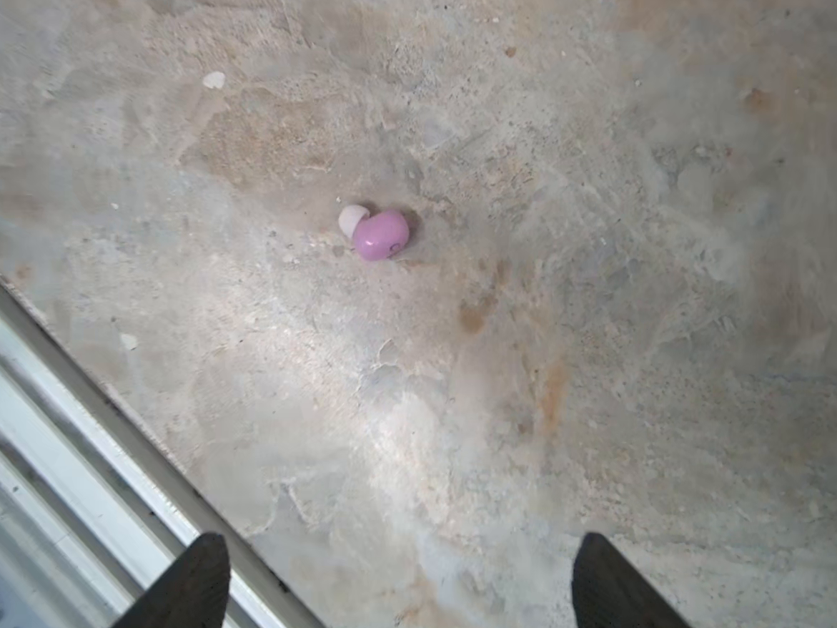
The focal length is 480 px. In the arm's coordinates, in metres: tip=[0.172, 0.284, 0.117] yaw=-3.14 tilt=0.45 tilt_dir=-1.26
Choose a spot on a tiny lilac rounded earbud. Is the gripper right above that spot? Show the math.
Tiny lilac rounded earbud: at (380, 237)
Going straight down, the gripper lands at: (433, 402)
Gap right in the picture ≈ -0.020 m
Gap up in the picture ≈ 0.062 m
Picture right, in the arm's axes = (cos(yaw), sin(yaw)) = (cos(-3.14), sin(-3.14)) = (-1.000, -0.002)
Picture up, in the arm's axes = (-sin(yaw), cos(yaw)) = (0.002, -1.000)
Move = gap right × picture right + gap up × picture up = -0.020 × (-1.000, -0.002) + 0.062 × (0.002, -1.000) = (0.020, -0.062) m
Goal = tip + move = (0.172, 0.284) + (0.020, -0.062) = (0.192, 0.222) m
Length of the move = √(0.020² + (-0.062)²) = 0.065 m
Lined up (within 0.02 m)? 0.065 ≥ 0.02, so no
